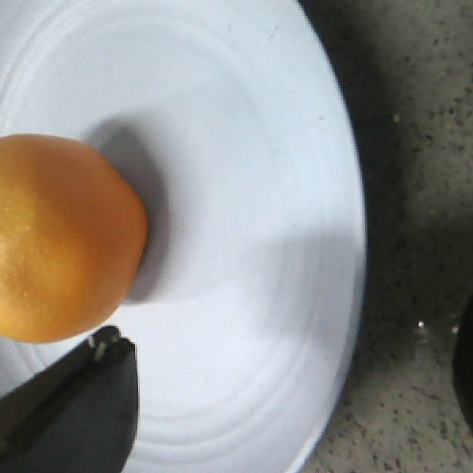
Is the plate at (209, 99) on the gripper's line, within 28 mm? Yes or no? no
How far should I advance the hand so its fingertips are level with the plate? A rough figure will do. 91 mm
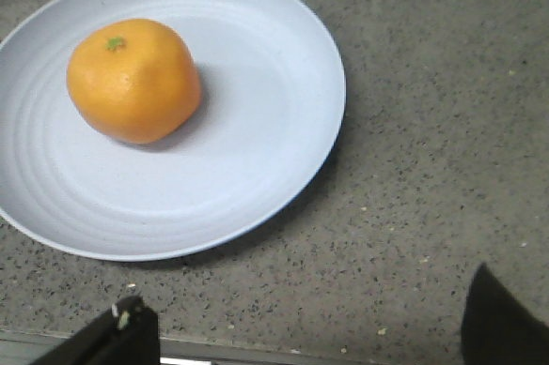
How far should I advance the hand so its fingertips are level with the plate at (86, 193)? A rough figure will do. 168 mm
